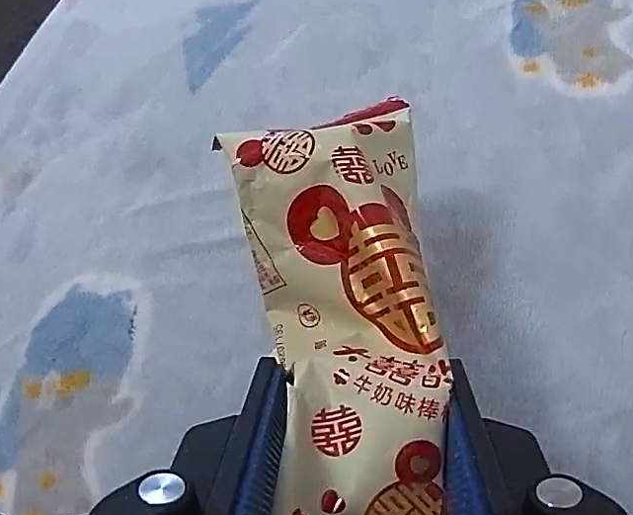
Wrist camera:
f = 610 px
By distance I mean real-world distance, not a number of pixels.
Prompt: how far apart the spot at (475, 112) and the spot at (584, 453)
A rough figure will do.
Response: 0.12 m

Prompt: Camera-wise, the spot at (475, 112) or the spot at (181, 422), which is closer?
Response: The spot at (181, 422)

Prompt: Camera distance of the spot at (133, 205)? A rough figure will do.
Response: 0.21 m

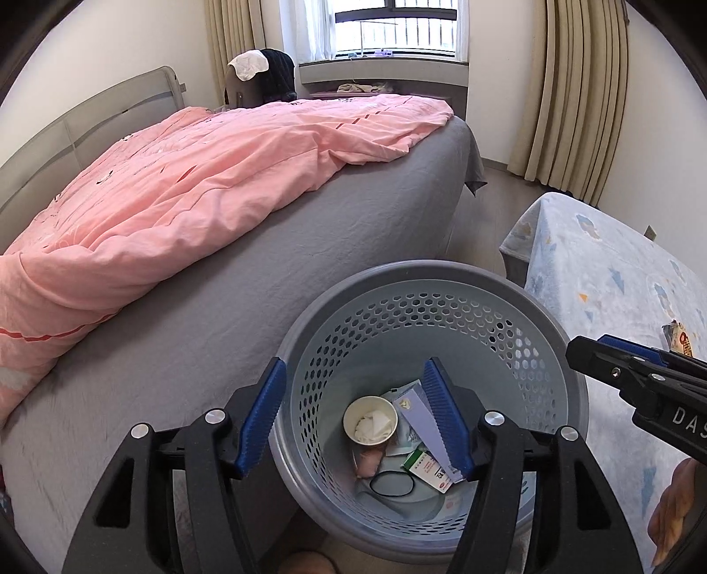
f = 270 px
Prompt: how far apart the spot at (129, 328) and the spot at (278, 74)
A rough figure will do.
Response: 1.80 m

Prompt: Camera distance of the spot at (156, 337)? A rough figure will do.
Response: 0.20 m

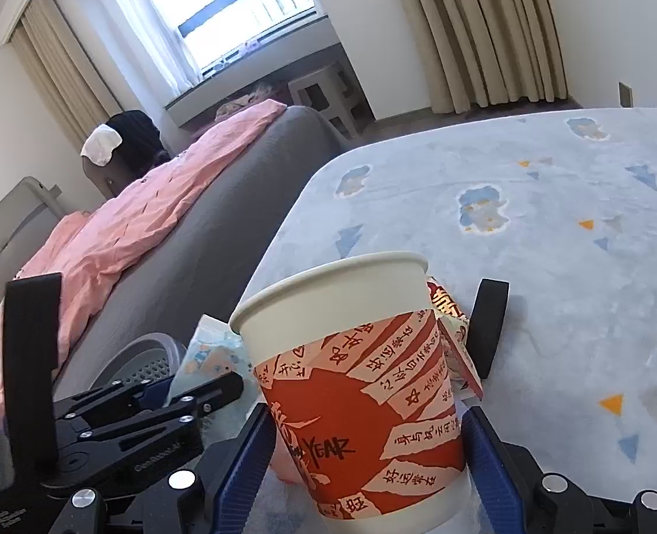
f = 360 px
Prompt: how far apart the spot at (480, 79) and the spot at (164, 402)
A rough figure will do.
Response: 1.82 m

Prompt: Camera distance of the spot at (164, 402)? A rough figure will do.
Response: 0.21 m

